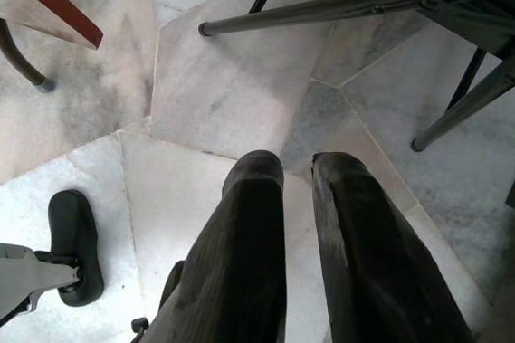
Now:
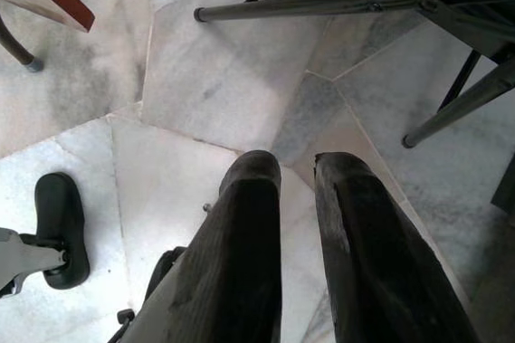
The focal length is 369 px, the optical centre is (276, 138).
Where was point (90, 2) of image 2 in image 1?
[97, 22]
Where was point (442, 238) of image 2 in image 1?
[456, 241]
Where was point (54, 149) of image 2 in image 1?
[66, 167]
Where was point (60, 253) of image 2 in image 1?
[74, 270]
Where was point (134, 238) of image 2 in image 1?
[147, 252]
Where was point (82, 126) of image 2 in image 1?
[93, 143]
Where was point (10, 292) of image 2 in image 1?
[25, 310]
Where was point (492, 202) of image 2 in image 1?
[507, 203]
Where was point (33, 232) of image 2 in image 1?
[48, 249]
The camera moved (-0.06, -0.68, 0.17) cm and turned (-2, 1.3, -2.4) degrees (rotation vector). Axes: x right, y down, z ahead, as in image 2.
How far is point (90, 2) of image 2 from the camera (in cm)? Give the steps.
In image 1: (97, 22)
Lens distortion: small
With the camera's turn undone = (97, 22) rotated by (2, -1.3, 2.4) degrees = (90, -2)
Disparity in y = -2 - 2 = -4 px, too small to triangulate
Estimated depth ~ 65.2 cm
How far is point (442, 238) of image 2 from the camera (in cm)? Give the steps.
In image 1: (456, 241)
Lens distortion: small
With the camera's turn undone = (456, 241) rotated by (2, -1.3, 2.4) degrees = (440, 233)
Disparity in y = 233 - 238 = -5 px, too small to triangulate
Estimated depth ~ 68.1 cm
